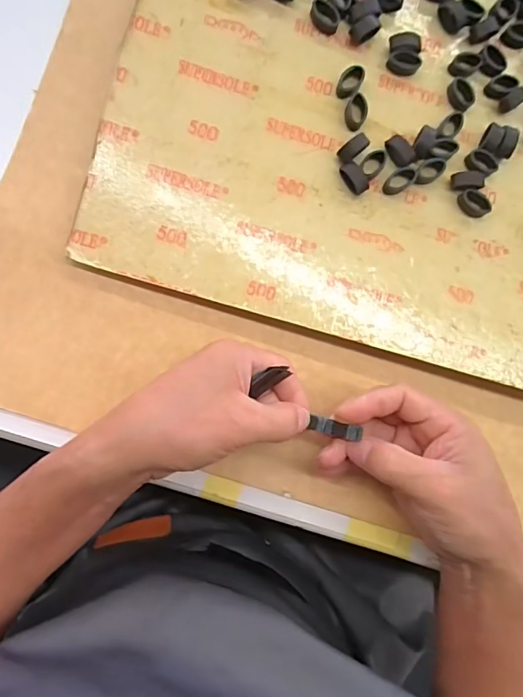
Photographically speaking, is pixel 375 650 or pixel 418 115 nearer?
pixel 418 115

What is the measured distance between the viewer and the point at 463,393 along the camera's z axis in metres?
0.342

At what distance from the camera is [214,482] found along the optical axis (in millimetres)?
317

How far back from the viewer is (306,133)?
322mm

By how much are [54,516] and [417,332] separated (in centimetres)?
24.8

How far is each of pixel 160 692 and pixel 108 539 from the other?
22.0cm

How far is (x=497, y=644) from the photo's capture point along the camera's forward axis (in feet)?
0.938

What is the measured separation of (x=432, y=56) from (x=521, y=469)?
0.297 metres

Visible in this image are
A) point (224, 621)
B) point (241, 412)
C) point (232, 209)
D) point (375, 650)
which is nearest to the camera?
point (241, 412)

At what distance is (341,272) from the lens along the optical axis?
32.0cm

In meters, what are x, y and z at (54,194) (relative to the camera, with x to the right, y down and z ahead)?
(-0.136, -0.101, 0.315)

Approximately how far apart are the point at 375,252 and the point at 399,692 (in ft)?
0.870

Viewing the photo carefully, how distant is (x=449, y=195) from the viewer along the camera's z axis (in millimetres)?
330

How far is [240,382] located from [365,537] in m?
0.150

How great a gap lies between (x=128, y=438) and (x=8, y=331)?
13.6 cm

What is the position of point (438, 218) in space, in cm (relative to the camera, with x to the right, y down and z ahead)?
(12.1, -9.0, 32.9)

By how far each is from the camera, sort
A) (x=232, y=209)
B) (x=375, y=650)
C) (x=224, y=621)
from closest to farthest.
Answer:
(x=224, y=621)
(x=232, y=209)
(x=375, y=650)

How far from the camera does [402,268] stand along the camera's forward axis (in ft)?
1.063

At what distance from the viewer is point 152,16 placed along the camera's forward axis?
12.25 inches

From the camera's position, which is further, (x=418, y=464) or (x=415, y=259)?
(x=415, y=259)

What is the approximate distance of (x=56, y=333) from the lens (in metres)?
0.316

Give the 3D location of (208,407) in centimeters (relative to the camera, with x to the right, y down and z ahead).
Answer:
(-2.7, 3.0, 24.7)

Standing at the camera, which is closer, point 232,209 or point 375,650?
point 232,209
